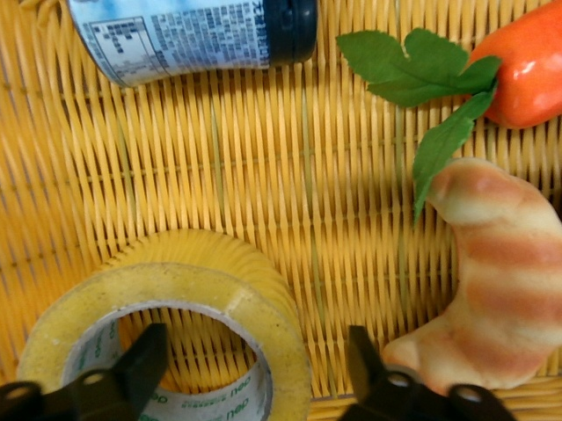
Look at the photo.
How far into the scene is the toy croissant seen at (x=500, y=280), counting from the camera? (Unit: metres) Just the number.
0.141
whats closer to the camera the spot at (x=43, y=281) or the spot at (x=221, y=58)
spot at (x=221, y=58)
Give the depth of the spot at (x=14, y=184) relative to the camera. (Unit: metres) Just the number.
0.142
